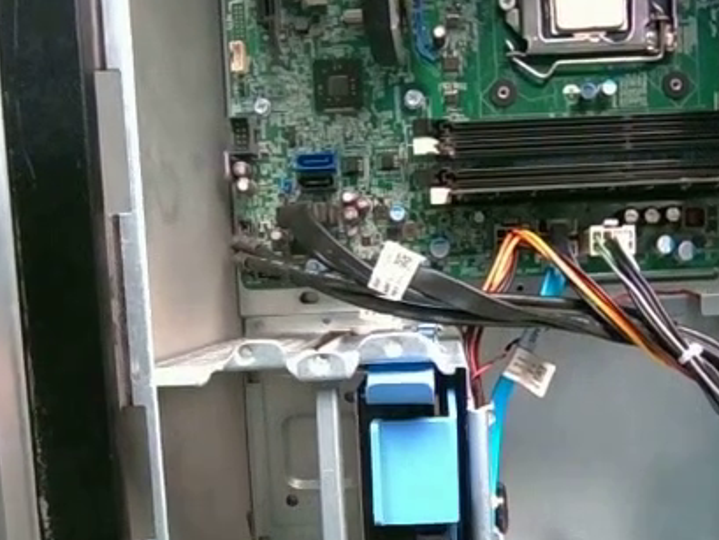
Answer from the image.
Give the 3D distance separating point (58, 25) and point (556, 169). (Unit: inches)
7.8 inches.
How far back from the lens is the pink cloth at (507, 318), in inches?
Not visible.
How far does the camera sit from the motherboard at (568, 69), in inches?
11.8 inches.
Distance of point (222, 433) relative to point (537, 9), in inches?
8.8 inches.
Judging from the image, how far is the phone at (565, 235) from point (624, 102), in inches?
Phone not found.
